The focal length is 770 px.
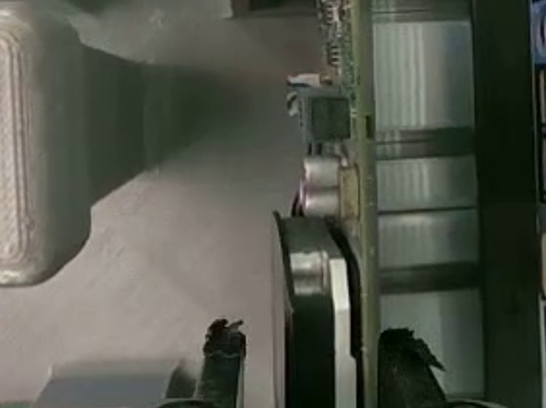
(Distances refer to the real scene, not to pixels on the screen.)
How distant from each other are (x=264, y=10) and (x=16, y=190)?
0.136 m

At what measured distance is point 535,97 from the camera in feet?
0.661

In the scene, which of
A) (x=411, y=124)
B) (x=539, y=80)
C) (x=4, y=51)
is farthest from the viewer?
(x=411, y=124)

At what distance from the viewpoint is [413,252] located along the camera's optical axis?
22.4cm

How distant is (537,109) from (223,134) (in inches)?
3.36

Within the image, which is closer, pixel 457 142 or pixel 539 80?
pixel 539 80

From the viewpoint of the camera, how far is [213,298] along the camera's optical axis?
8.66 inches

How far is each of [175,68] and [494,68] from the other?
8.8 centimetres

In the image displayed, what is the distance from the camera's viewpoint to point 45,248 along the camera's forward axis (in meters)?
0.079

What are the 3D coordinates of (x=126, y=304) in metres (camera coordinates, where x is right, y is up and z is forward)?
(-0.041, -0.028, 0.220)

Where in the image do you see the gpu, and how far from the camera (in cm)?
[322, 291], 14.3 cm

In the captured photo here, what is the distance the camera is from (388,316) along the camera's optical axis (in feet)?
0.745

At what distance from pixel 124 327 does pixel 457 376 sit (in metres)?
0.097

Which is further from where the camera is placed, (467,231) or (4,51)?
(467,231)

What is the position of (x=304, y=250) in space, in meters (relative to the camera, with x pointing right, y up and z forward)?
(0.006, -0.009, 0.149)

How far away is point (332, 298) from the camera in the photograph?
0.142 m

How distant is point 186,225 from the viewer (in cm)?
21.7

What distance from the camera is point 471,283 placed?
0.739 ft
